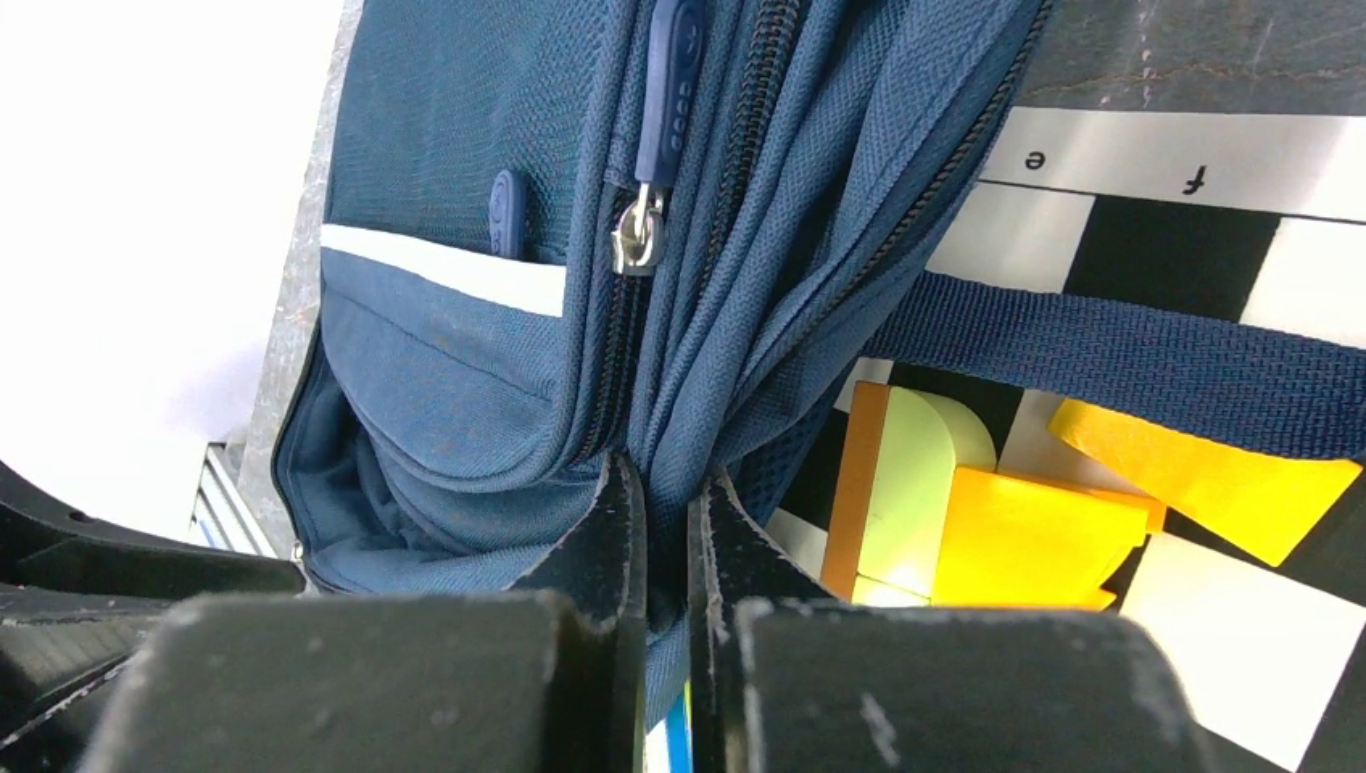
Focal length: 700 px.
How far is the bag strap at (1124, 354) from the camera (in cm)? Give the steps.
Physical size ≈ 2.5 cm
Opposite edges: (1114, 409), (1135, 304)
Apparent size = √((1135 − 1114)² + (409 − 304)²) = 107 px
Distance from the camera = focal length × physical size ÷ apparent size = 700 × 2.5 ÷ 107 = 16.4 cm
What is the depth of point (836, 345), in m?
0.126
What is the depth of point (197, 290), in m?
0.582
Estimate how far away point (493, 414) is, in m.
0.170
